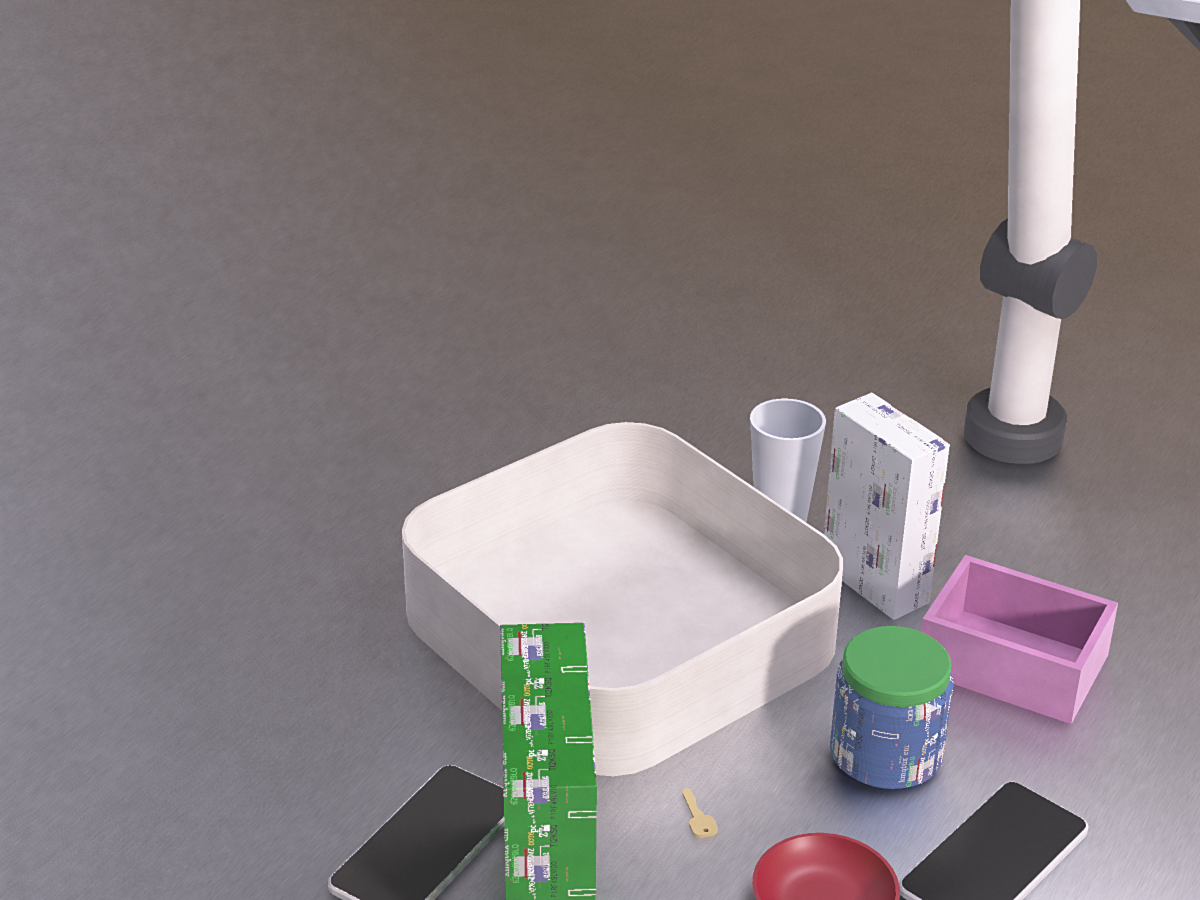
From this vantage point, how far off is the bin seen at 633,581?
About 1.81 m.
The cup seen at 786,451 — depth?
About 1.81 m.
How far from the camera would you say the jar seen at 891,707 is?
About 1.55 m.
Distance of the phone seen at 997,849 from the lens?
About 1.54 m.
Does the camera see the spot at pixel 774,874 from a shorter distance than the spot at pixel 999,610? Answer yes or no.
Yes.
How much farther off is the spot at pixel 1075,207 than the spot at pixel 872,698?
About 0.86 m.
